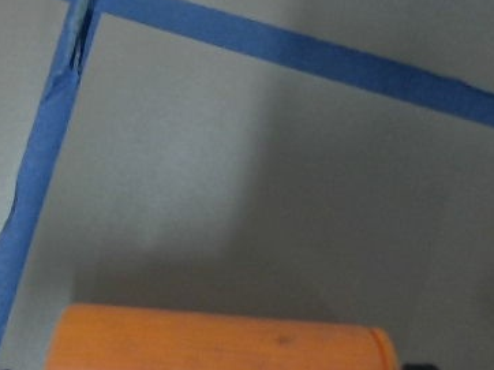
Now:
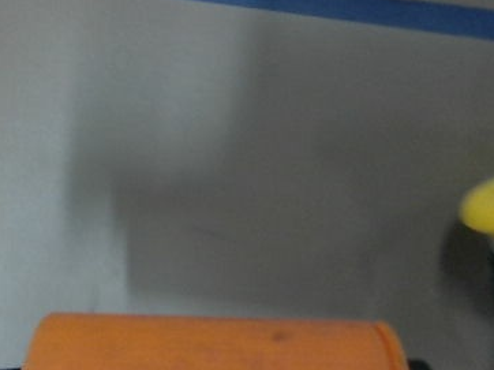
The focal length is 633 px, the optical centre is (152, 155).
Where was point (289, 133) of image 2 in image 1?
[445, 265]
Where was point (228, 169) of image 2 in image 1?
[359, 298]
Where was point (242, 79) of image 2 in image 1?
[394, 189]
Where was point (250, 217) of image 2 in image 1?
hidden
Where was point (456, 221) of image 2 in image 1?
out of view
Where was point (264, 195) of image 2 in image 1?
[400, 338]
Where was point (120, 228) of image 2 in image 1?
hidden
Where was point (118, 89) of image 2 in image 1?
[235, 176]
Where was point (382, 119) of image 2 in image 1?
out of view
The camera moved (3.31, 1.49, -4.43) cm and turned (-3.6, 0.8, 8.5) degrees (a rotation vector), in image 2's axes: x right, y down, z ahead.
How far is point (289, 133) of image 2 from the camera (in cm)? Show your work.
Same point in image 1: (445, 265)
Lens distortion: small
With the camera's turn undone = (445, 265) rotated by (3.6, -0.8, -8.5) degrees = (442, 181)
Parallax in x = 442 - 289 = 153 px
Pixels from centre = 442 - 152 = 290 px
Depth = (focal length * move right - pixels from centre * move ahead) / parallax = (633 * 3.31 - 290 * (-4.43)) / 153 = (2095.23 - (-1284.7)) / 153 = 3379.93 / 153 = 22.1 cm
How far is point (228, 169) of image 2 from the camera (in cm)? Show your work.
Same point in image 1: (359, 298)
Lens distortion: small
With the camera's turn undone = (359, 298) rotated by (3.6, -0.8, -8.5) degrees = (363, 225)
Parallax in x = 363 - 228 = 135 px
Pixels from centre = 363 - 152 = 211 px
Depth = (focal length * move right - pixels from centre * move ahead) / parallax = (633 * 3.31 - 211 * (-4.43)) / 135 = (2095.23 - (-934.73)) / 135 = 3029.96 / 135 = 22.4 cm
